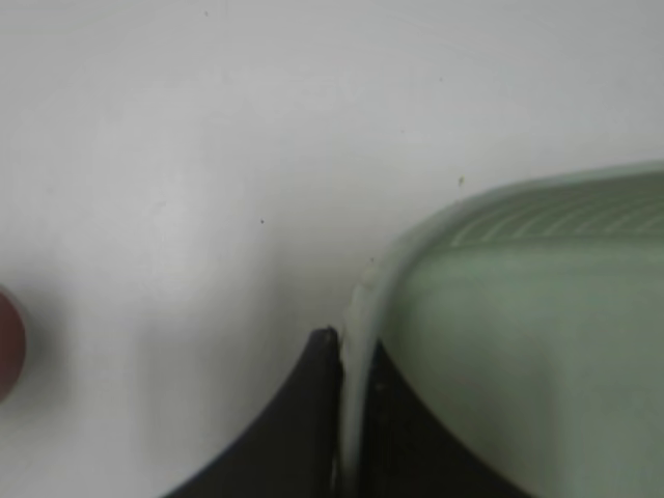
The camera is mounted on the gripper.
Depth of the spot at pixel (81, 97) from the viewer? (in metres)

Approximately 0.20 m.

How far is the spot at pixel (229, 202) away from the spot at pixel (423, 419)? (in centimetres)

Somewhere around 15 cm.

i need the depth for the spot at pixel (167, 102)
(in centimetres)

20 cm, roughly.

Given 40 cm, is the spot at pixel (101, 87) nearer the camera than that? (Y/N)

Y.

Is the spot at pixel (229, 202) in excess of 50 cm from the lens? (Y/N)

N.

